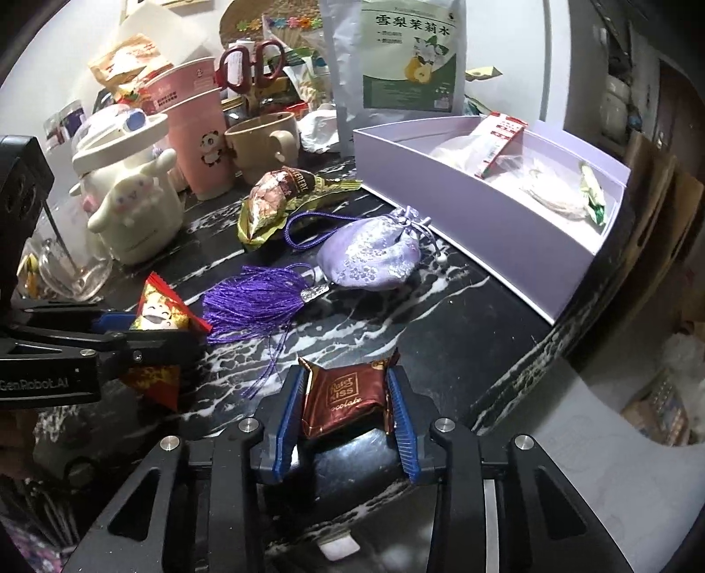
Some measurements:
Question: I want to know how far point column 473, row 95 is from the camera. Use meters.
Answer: The camera is 0.438 m from point column 473, row 95.

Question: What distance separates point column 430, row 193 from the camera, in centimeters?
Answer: It's roughly 18.2 cm from the lens.

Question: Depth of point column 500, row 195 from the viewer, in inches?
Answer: It's about 5.1 in away.

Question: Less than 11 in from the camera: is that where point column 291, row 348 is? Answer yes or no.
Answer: yes

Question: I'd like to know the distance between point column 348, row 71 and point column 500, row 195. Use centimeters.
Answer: About 24.1 cm.

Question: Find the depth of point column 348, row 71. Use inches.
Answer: Somewhere near 9.0 in.

